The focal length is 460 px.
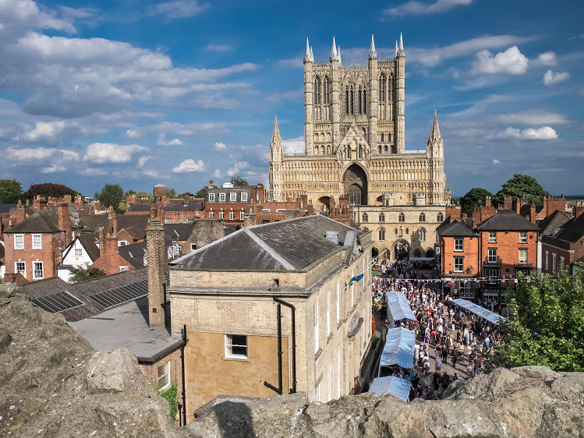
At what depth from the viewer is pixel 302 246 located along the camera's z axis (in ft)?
60.2

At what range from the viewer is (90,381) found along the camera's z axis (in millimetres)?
5326

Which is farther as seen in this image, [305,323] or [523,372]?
[305,323]

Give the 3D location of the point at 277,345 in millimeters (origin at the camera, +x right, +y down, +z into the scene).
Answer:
(-444, 3791, 13664)

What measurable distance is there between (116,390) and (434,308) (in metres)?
34.7

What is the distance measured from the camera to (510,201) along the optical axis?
2144 inches

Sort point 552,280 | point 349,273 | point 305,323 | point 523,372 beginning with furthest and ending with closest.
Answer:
point 349,273, point 552,280, point 305,323, point 523,372

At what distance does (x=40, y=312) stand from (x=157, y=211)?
37.8 meters

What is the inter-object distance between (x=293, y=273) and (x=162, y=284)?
5.45 meters

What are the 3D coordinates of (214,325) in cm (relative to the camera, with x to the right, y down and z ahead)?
(-241, 332, 1425)

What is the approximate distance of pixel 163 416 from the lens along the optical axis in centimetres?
506

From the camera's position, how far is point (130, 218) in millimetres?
53796

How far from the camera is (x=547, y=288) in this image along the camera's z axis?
16883mm

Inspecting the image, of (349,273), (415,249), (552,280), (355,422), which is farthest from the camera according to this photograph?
(415,249)

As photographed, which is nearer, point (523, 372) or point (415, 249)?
point (523, 372)

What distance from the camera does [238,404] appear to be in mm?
6129

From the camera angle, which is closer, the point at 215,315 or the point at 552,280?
the point at 215,315

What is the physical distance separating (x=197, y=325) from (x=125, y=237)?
1267 inches

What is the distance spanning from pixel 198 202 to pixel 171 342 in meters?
61.7

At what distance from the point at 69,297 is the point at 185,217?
4624cm

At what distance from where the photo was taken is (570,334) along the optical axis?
14.9 metres

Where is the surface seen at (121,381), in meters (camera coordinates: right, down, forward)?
(-1.98, 1.89, 5.31)

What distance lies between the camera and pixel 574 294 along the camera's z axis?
15750mm
